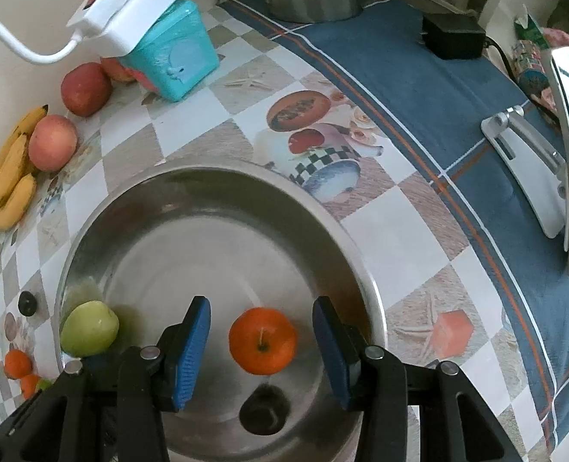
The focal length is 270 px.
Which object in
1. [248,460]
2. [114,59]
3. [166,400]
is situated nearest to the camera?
[166,400]

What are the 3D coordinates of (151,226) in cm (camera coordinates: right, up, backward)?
(-9.9, 0.4, -18.1)

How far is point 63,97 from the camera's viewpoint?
0.720 ft

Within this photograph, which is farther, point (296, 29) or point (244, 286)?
point (296, 29)

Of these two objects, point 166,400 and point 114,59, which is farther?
point 114,59

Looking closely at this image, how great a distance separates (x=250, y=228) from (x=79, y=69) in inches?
12.72

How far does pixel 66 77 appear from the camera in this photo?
0.705 feet

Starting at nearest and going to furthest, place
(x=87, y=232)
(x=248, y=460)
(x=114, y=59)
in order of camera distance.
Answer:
(x=248, y=460) < (x=87, y=232) < (x=114, y=59)

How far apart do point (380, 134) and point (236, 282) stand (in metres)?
0.146

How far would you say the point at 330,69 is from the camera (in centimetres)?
20.4

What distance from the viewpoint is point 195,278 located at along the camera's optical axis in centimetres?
16.9

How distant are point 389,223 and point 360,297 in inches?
2.29

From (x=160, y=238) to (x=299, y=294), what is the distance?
0.357 feet

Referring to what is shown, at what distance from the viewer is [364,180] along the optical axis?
169 mm

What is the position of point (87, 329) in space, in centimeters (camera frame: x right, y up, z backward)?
(-13.9, -7.1, -14.0)

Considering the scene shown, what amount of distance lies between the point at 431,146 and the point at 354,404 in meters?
0.177

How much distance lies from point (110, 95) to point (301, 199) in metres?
0.316

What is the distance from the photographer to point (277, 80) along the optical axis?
209 mm

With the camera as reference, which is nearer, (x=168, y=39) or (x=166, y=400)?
(x=166, y=400)

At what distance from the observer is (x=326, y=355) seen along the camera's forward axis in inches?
3.70

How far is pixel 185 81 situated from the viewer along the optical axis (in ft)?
0.696

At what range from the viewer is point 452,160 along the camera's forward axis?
0.163 m

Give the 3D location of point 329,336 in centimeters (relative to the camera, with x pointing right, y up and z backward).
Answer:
(1.7, -3.9, -9.2)
